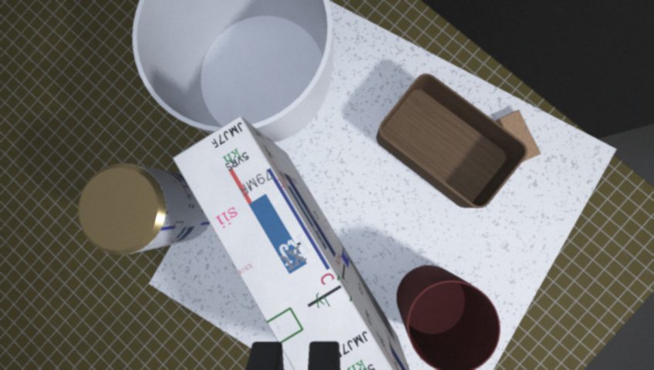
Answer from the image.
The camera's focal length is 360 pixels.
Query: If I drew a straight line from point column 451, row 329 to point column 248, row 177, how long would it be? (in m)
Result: 0.267
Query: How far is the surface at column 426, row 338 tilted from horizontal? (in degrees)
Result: 88
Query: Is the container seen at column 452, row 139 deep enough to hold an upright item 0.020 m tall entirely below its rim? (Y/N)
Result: Y
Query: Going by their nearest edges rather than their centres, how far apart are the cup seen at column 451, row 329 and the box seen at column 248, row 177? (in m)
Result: 0.012
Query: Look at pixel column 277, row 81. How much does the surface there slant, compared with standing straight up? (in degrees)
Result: 90
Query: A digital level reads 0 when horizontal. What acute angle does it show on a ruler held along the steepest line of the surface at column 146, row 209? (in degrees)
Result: 0
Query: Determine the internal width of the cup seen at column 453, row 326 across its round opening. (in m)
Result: 0.071
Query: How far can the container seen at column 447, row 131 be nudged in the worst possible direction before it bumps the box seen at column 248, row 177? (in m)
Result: 0.089
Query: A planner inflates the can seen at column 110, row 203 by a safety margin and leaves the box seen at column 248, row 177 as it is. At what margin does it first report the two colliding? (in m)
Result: 0.043
